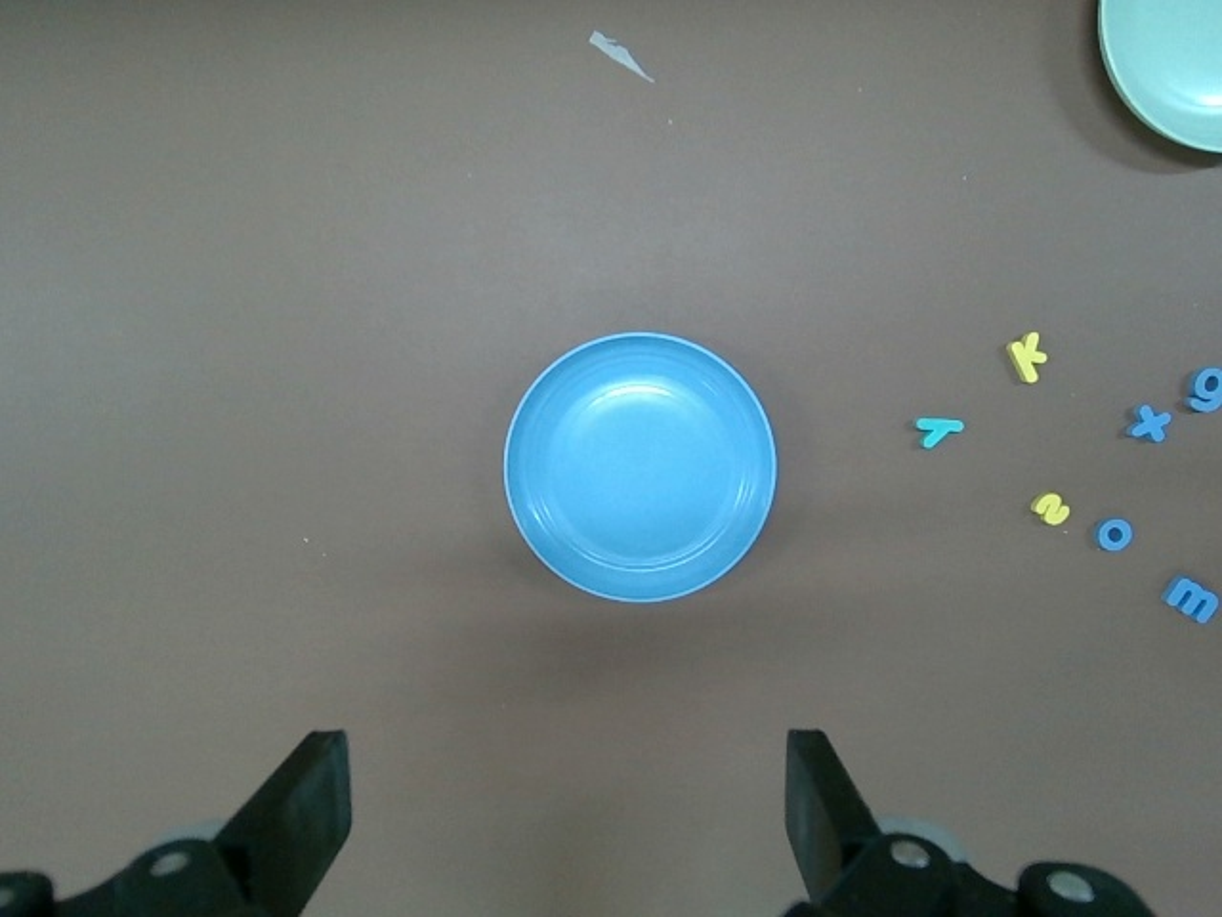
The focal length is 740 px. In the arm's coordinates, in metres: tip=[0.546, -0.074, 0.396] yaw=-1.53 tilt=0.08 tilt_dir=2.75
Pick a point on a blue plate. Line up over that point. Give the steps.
Blue plate: pixel (638, 447)
Where the gripper would land: (620, 467)
Gap right in the image ≈ 0.014 m
Gap up in the image ≈ 0.014 m
Image right, in the arm's axes = (cos(yaw), sin(yaw)) = (cos(-1.53), sin(-1.53)) = (0.041, -0.999)
Image up, in the arm's axes = (-sin(yaw), cos(yaw)) = (0.999, 0.041)
Move = gap right × image right + gap up × image up = 0.014 × (0.041, -0.999) + 0.014 × (0.999, 0.041) = (0.015, -0.013) m
New position = tip + move = (0.546, -0.074) + (0.015, -0.013) = (0.561, -0.087) m
Distance to move = √(0.015² + (-0.013)²) = 0.01985 m
Already lined up (within 0.02 m)? 0.01985 < 0.02, so yes
